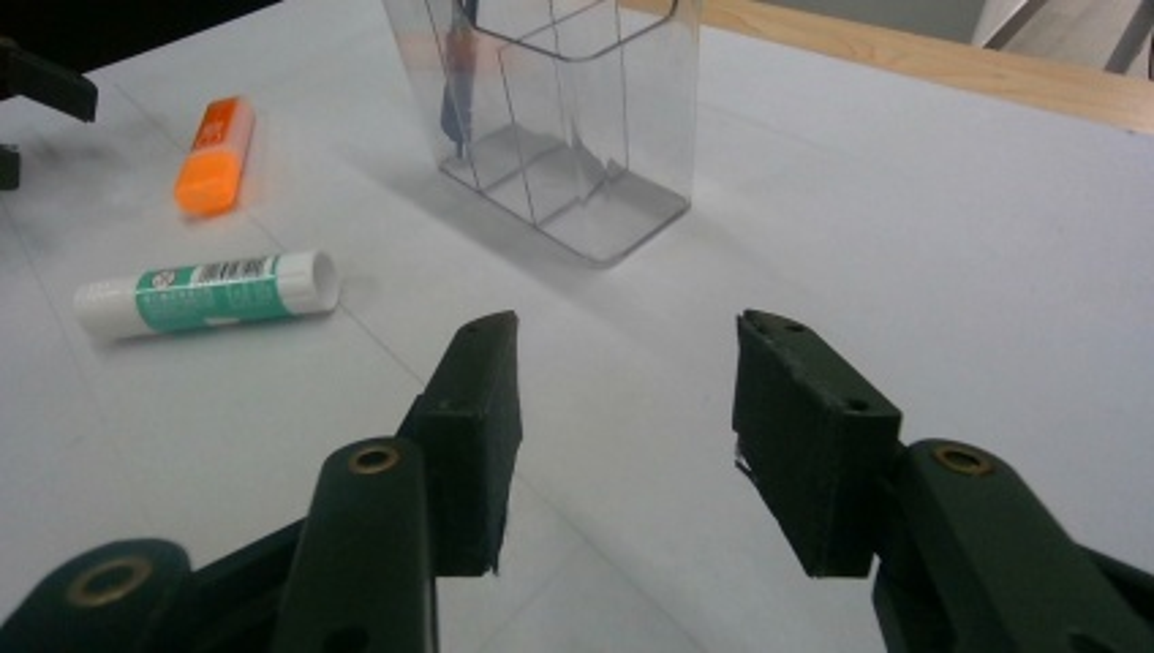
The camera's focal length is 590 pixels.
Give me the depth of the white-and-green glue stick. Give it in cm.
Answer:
22.8 centimetres
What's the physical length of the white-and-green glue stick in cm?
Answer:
9.9 centimetres
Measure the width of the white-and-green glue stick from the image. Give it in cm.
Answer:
2.5 centimetres
